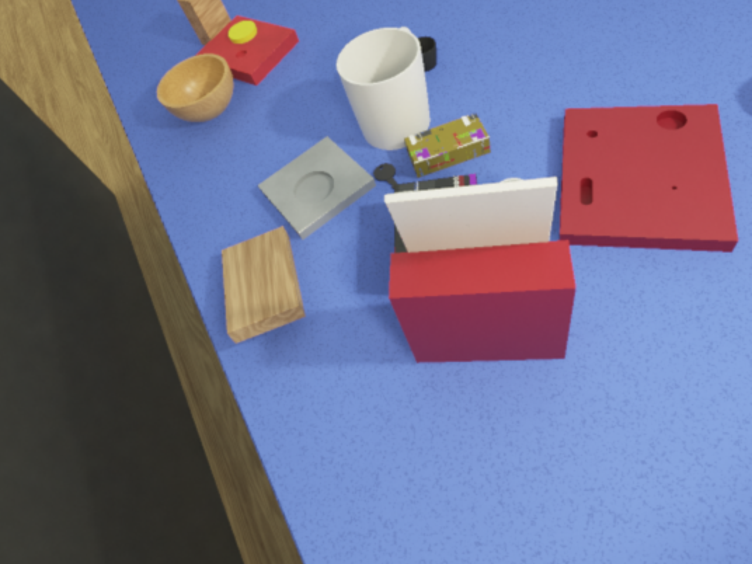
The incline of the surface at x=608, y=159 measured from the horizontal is 0°.
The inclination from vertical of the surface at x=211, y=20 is 0°.
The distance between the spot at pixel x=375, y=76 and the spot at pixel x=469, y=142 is 14cm.
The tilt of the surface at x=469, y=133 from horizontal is 1°.
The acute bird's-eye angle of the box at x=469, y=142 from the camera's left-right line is 14°.
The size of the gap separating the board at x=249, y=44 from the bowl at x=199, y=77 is 1cm.
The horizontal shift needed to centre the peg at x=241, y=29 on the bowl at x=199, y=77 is 12cm.
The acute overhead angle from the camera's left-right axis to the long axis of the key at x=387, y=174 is 72°.
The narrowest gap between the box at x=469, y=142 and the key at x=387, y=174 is 2cm.
